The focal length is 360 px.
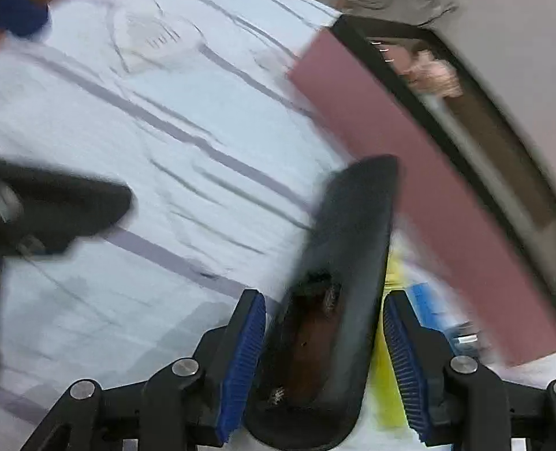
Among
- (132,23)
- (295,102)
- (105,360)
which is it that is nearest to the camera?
(105,360)

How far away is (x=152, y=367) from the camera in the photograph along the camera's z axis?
0.355ft

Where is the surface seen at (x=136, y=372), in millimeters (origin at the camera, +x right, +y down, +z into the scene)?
(-48, 48, 105)

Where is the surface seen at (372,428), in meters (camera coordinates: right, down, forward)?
(0.039, 0.092, 0.136)

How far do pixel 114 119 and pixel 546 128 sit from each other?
125.1cm

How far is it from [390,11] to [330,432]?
4.315 ft

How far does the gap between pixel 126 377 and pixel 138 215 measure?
0.061 m

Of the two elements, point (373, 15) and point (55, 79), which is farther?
point (373, 15)

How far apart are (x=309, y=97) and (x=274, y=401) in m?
0.196

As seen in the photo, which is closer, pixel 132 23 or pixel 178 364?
pixel 178 364

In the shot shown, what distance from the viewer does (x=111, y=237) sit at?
0.400 feet

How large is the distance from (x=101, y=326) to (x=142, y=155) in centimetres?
7.4

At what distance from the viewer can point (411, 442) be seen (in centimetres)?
14.1

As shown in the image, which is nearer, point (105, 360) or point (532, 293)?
point (105, 360)

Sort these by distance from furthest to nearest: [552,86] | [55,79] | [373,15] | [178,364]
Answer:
1. [373,15]
2. [552,86]
3. [55,79]
4. [178,364]

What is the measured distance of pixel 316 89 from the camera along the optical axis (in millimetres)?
233

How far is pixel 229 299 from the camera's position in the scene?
13.6 centimetres

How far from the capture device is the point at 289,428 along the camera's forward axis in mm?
97

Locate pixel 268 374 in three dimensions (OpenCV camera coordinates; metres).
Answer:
(-0.004, 0.048, 0.107)

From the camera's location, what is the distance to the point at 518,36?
32.89 inches

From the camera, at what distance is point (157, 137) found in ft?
0.501

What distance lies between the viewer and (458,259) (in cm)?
22.2

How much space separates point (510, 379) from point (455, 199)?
5.58 inches
